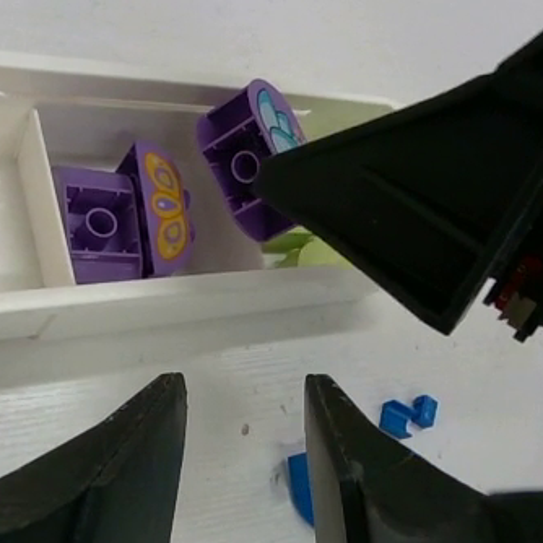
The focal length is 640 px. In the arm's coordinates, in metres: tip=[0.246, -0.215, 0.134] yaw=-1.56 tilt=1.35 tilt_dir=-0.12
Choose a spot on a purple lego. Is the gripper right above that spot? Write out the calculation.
Purple lego: at (254, 125)
Spot straight below the gripper: (98, 478)
Error right in the image ≈ 0.019 m
Error up in the image ≈ 0.117 m
Image right, in the arm's axes = (cos(yaw), sin(yaw)) = (cos(-1.56), sin(-1.56)) = (0.011, -1.000)
Image up, in the arm's axes = (-sin(yaw), cos(yaw)) = (1.000, 0.011)
Move = error right · image right + error up · image up = 0.019 · (0.011, -1.000) + 0.117 · (1.000, 0.011) = (0.117, -0.018) m
New position = tip + move = (0.246, -0.215) + (0.117, -0.018) = (0.363, -0.233) m
Length of the move = √(0.117² + (-0.018)²) = 0.118 m
Lined up (within 0.02 m)? 0.118 ≥ 0.02, so no
